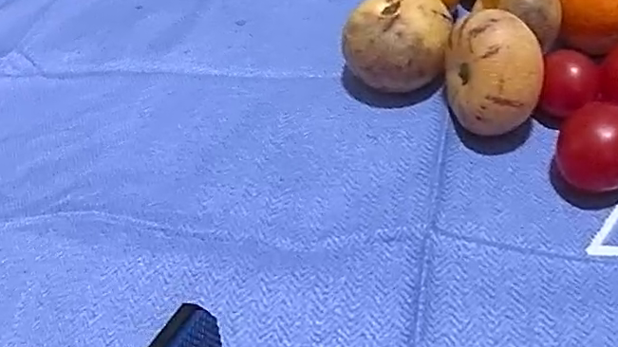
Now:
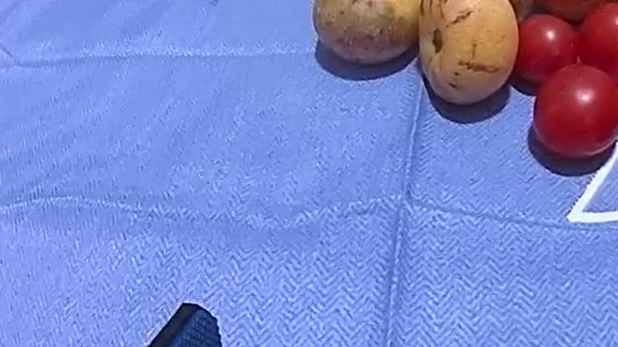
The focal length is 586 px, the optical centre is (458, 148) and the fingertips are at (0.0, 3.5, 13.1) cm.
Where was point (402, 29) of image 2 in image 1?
[430, 60]
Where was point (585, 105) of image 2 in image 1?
[606, 142]
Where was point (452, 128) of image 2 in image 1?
[476, 159]
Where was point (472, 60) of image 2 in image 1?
[499, 95]
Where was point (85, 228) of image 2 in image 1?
[112, 244]
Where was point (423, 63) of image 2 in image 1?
[449, 94]
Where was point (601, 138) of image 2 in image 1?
out of view
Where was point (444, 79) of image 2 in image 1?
[470, 111]
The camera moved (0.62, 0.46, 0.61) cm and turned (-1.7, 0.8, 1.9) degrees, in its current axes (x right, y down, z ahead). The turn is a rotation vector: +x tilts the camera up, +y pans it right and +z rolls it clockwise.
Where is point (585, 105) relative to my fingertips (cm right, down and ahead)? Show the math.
Match in image 1: (606, 142)
Lens distortion: small
Without the rotation = (606, 142) rotated by (1.7, -0.8, -1.9) degrees = (597, 120)
Shift in y = 120 - 105 = 15 px
Pixels from centre = 120 - 148 = -28 px
Depth = (focal length * move down - pixels from centre * move ahead) / shift = (586 * 0.46 - (-28) * 0.61) / 15 = (269.56 - (-17.08)) / 15 = 286.64 / 15 = 19.1 cm
Right of the camera = (x - centre x) * depth / focal length = (585 - 458) * 19.1 / 586 = 4.1 cm
Down from the camera = (y - centre y) * depth / focal length = (105 - 148) * 19.1 / 586 = -1.4 cm
From the fingertips = (right, down, depth) - fingertips = (4.1, -1.4, 19.1) - (0.0, 3.5, 13.1) = (4.1, -4.9, 6.0) cm
Would closing now pinch that exact spot? no
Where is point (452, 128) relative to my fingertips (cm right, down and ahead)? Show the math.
Match in image 1: (476, 159)
Lens distortion: small
Without the rotation = (476, 159) rotated by (1.7, -0.8, -1.9) degrees = (468, 141)
Shift in x = 468 - 452 = 16 px
Pixels from centre = 468 - 458 = 10 px
Depth = (focal length * move right - pixels from centre * move ahead) / shift = (586 * 0.62 - 10 * 0.61) / 16 = (363.32 - 6.1) / 16 = 357.22 / 16 = 22.3 cm
Right of the camera = (x - centre x) * depth / focal length = (452 - 458) * 22.3 / 586 = -0.2 cm
Down from the camera = (y - centre y) * depth / focal length = (128 - 148) * 22.3 / 586 = -0.8 cm
From the fingertips = (right, down, depth) - fingertips = (-0.2, -0.8, 22.3) - (0.0, 3.5, 13.1) = (-0.2, -4.3, 9.2) cm
Would closing now pinch that exact spot? no
